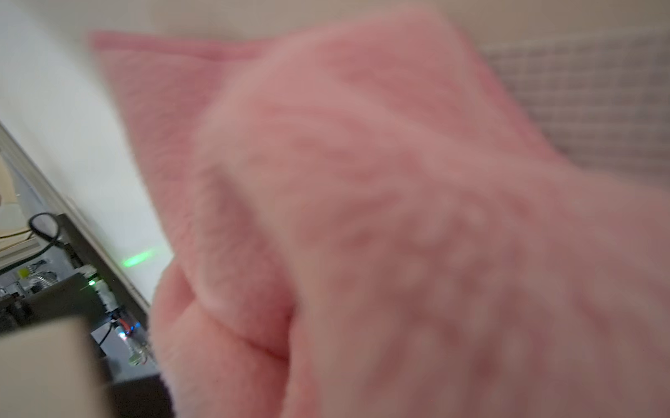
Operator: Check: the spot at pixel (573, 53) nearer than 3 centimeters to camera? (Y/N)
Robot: N.
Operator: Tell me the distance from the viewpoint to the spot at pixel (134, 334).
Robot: Roughly 29.4 centimeters.
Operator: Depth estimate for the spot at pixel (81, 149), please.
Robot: 17.1 centimeters from the camera.
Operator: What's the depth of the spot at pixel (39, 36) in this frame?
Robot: The spot at pixel (39, 36) sits about 14.0 centimeters away.
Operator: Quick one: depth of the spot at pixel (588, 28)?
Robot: 4.7 centimeters or so.
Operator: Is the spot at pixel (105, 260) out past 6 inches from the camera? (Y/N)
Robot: Y.
